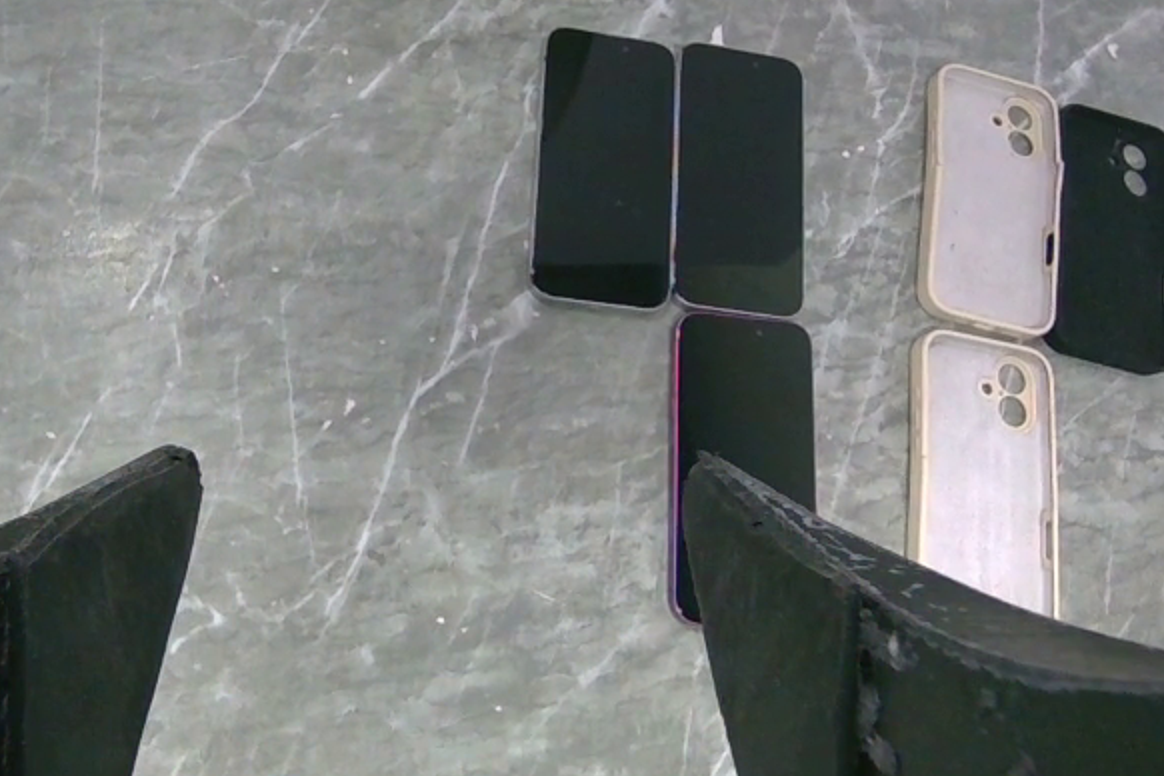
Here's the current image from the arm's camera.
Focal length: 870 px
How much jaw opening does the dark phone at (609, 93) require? roughly 6.8 cm
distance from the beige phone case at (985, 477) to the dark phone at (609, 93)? roughly 27.1 cm
